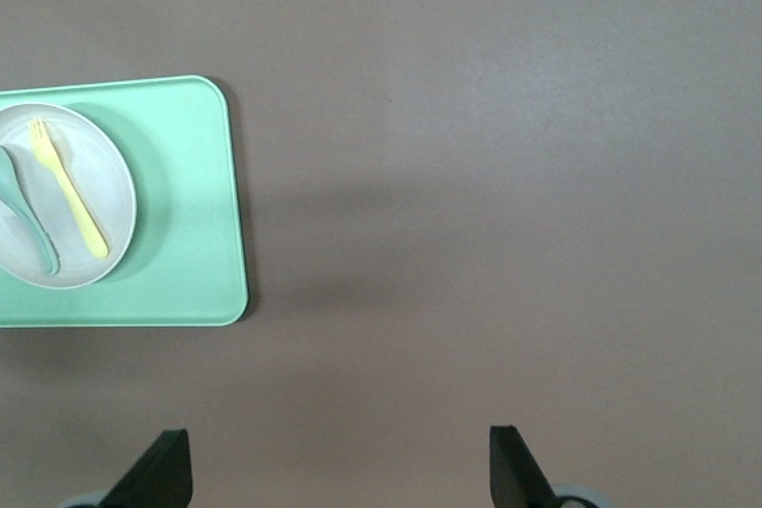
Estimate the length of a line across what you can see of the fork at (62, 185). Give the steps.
True span ≈ 16.3 cm
Edges: (30, 121), (100, 259)
Apparent span = sqrt((100 - 30)^2 + (259 - 121)^2) = 155 px
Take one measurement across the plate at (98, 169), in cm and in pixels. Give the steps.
True span ≈ 20.6 cm
Edges: (6, 108), (90, 282)
Apparent span = sqrt((90 - 6)^2 + (282 - 108)^2) = 193 px
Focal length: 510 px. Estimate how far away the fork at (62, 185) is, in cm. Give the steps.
Distance from the camera = focal length * true span / apparent span = 510 * 16.3 / 155 = 53.6 cm
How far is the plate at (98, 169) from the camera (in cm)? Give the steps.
Distance from the camera = focal length * true span / apparent span = 510 * 20.6 / 193 = 54.4 cm
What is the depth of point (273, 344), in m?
0.567
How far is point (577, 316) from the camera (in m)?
0.513
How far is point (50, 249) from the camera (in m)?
0.573
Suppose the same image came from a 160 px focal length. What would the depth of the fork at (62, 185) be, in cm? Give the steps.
Distance from the camera = focal length * true span / apparent span = 160 * 16.3 / 155 = 16.8 cm
